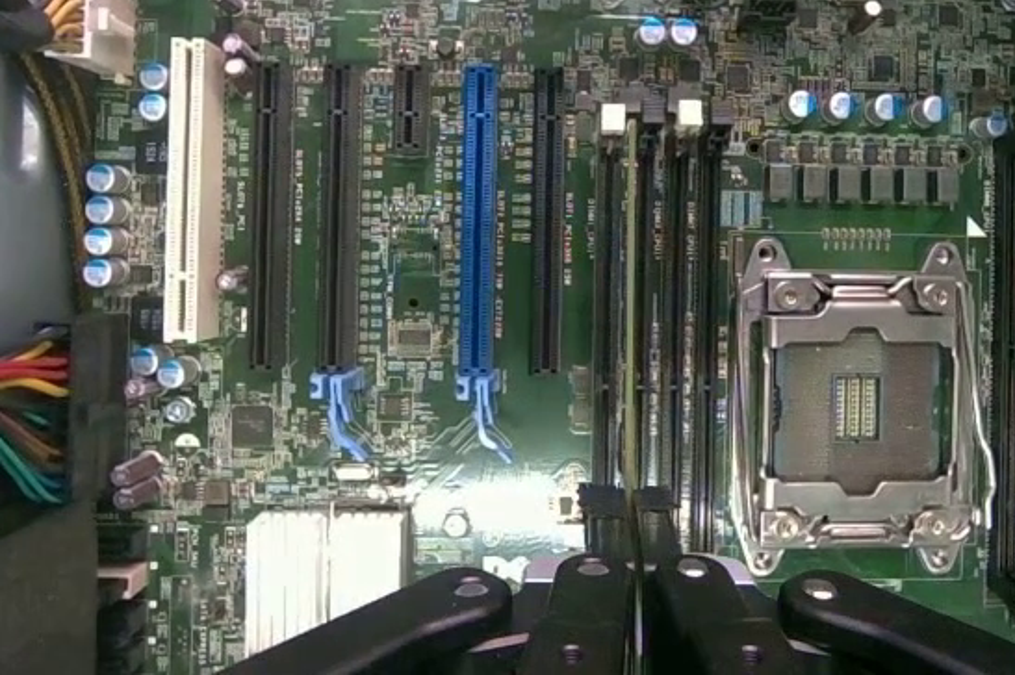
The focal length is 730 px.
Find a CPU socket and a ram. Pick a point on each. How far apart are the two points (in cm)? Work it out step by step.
CPU socket: at (860, 405), depth ≈ 22.2 cm
Ram: at (631, 325), depth ≈ 21.9 cm
Difference in the image plane ≈ 7.4 cm
Depth difference = 22.2 − 21.9 = 0.3 cm
Total distance = √(difference in the image plane² + depth difference²) = √(7.4² + 0.3²) = 7.4 cm
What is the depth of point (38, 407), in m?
0.187
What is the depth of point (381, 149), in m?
0.219
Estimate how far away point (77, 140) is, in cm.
20.9
